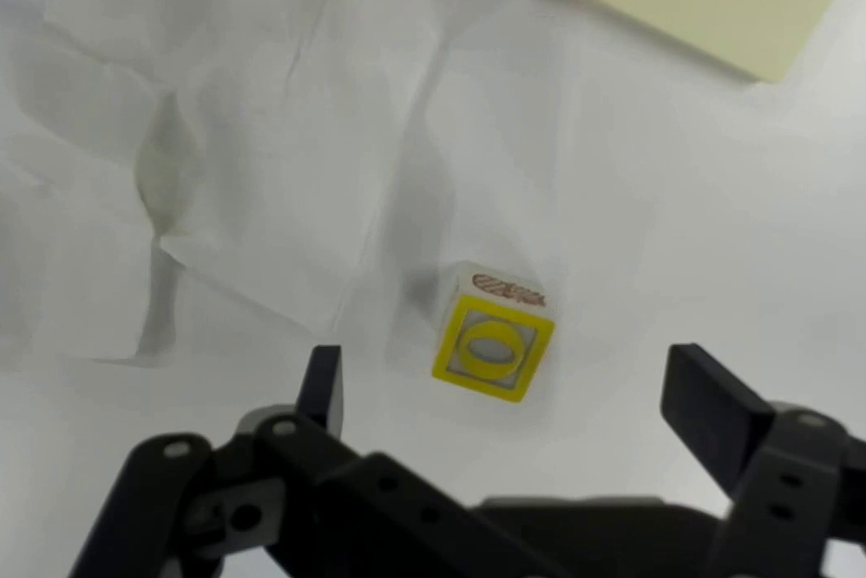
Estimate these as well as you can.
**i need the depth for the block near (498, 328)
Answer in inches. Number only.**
7.1

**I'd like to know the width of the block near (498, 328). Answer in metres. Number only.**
0.032

